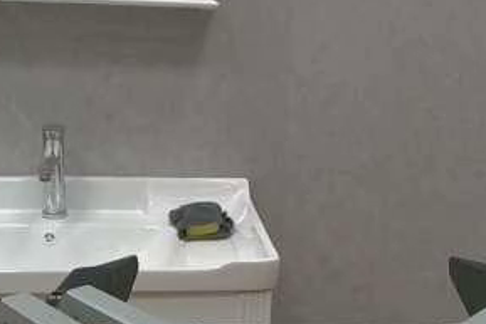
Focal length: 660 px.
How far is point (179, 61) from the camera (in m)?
1.340
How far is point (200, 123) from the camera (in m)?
1.362
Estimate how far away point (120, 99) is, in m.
1.335
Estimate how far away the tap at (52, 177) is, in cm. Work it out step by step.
True size: about 18.4 cm
Edges: (50, 126), (54, 218)
Size in pixels = sqrt((54 - 50)^2 + (218 - 126)^2) = 92 px
Distance = focal length * true size / size in pixels = 660 * 18.4 / 92 = 132.0 cm
